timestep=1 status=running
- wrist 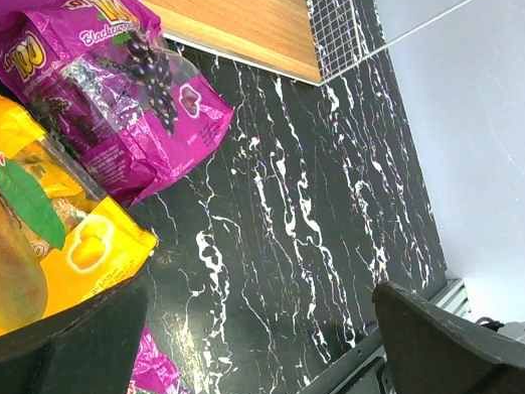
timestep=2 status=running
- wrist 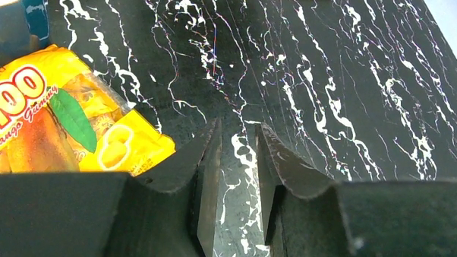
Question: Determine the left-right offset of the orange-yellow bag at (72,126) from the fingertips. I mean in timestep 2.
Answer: 12.8 cm to the left

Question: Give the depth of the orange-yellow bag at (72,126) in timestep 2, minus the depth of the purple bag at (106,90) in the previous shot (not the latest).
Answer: -4.0 cm

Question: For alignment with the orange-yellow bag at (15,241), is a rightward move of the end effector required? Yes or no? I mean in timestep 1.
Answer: No

